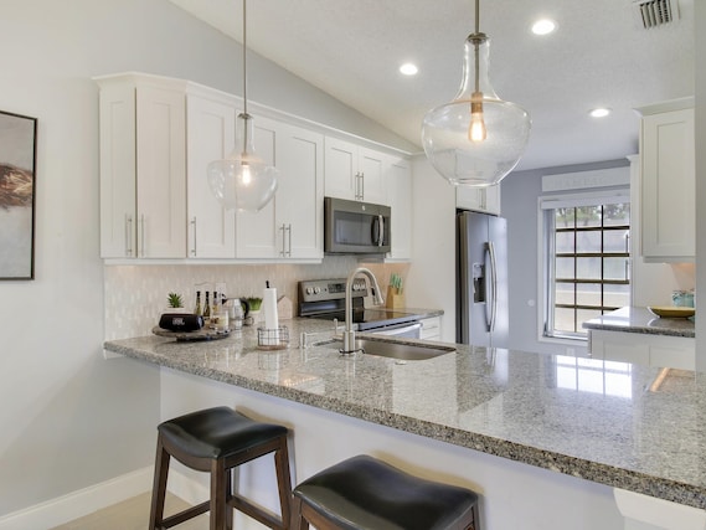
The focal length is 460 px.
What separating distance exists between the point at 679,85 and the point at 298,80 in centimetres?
275

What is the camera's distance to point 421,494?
49.9 inches

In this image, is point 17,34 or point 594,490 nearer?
point 594,490

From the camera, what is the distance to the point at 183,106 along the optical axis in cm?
260

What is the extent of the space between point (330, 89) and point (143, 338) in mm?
2452

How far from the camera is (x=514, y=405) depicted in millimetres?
1291

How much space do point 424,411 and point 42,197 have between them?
7.45ft

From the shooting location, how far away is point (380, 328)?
131 inches

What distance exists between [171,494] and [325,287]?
1.85m

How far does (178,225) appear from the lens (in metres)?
2.60

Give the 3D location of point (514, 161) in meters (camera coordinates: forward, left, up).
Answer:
(1.50, -0.53, 0.34)

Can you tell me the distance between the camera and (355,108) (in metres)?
4.15

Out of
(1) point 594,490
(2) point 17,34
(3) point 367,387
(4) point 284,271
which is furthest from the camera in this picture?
(4) point 284,271

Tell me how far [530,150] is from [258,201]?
3.50 metres

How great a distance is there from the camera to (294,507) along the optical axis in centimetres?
134

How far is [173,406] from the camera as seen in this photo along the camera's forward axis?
108 inches

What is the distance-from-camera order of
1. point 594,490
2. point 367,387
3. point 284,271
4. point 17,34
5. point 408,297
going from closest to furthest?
point 594,490, point 367,387, point 17,34, point 284,271, point 408,297

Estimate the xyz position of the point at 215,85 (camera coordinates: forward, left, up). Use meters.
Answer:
(3.16, 0.94, 1.23)

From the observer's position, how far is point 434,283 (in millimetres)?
4169

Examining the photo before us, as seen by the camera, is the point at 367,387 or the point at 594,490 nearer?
the point at 594,490

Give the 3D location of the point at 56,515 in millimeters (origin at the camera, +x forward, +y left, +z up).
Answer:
(2446, 1558, -1318)

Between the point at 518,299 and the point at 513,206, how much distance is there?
3.74 feet
